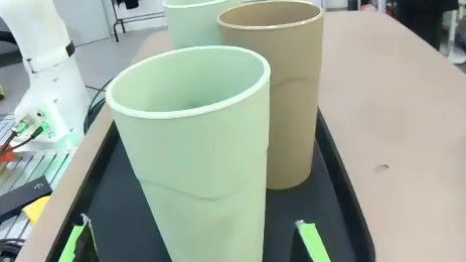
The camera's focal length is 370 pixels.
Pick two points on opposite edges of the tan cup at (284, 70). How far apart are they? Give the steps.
True size ≈ 16.0 cm
Endpoints: (266, 2), (310, 169)
Size in the image = sqrt((310 - 266)^2 + (169 - 2)^2) = 173 px
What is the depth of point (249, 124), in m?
0.167
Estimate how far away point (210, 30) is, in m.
0.351
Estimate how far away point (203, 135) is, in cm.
16.0
